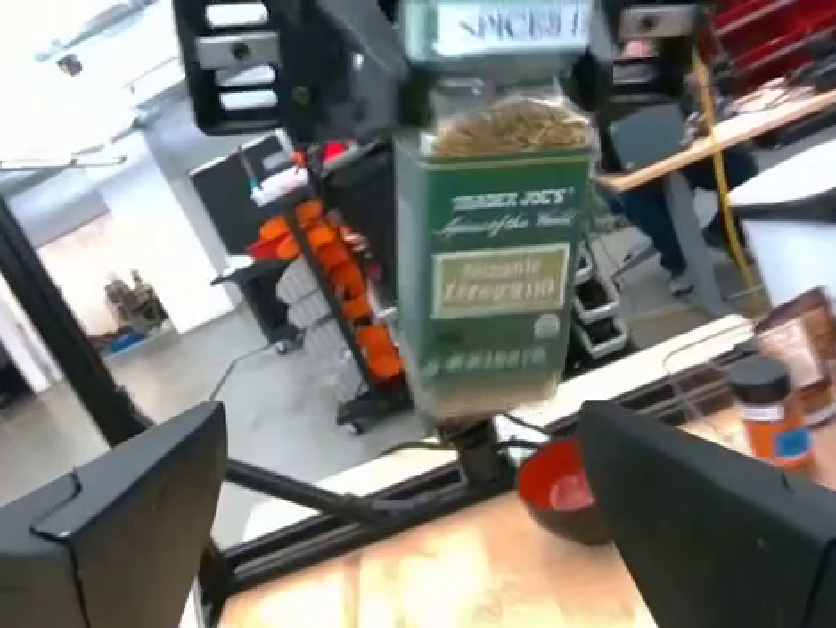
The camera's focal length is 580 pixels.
To line up with the jar at x=496, y=232, the gripper must shift right.
Measured along the approach axis, the fingertips are short of the green paper label at x=496, y=284 by 3 centimeters.
In the gripper's frame, the green paper label at x=496, y=284 sits relative to its pointing line, up or down, at 2 centimeters up.
Horizontally, the green paper label at x=496, y=284 is offset from the gripper to the right.
The depth of the jar at x=496, y=232 is 13 centimeters.
Aligning the fingers with the jar at x=496, y=232, as seen in the wrist camera, takes a vertical move of 3 centimeters up.
